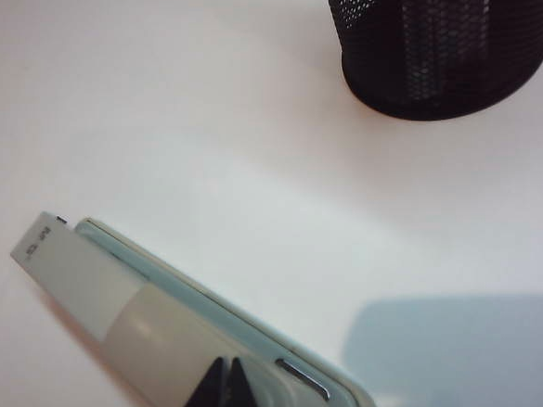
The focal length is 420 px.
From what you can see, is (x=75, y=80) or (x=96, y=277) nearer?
(x=96, y=277)

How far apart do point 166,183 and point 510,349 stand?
0.153 metres

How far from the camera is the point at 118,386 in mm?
167

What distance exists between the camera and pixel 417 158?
16.3cm

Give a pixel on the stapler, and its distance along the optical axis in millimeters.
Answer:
[179, 333], 116 millimeters

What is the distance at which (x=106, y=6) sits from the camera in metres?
0.291

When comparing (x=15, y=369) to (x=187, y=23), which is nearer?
(x=15, y=369)

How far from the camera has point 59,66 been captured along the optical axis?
0.280 meters

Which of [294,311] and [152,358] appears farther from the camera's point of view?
[294,311]

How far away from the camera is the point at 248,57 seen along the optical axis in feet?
0.720

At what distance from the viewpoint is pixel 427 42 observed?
14.5cm

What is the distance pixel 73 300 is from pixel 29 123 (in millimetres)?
172

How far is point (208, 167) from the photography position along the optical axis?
7.80 inches

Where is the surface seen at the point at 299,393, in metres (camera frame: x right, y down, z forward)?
(0.007, 0.048, 0.107)

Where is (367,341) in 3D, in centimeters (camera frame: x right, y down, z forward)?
(3.2, 4.6, 14.1)

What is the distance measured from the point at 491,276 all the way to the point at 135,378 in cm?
11.3

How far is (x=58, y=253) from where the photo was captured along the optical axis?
0.521 feet

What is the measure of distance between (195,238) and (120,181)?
6.0cm
